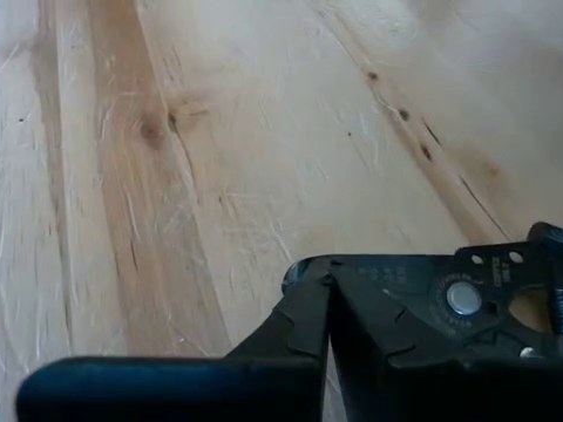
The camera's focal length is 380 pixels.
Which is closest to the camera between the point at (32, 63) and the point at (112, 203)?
point at (112, 203)
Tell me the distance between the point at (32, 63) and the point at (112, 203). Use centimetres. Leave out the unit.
8.9
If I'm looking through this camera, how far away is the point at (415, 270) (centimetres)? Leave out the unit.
9.3
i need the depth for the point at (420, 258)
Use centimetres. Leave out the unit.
9.5
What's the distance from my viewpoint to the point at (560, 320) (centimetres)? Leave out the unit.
8.6
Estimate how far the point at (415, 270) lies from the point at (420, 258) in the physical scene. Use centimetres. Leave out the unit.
0.4
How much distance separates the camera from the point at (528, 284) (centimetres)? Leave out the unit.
9.0
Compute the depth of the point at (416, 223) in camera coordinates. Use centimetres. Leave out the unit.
10.5
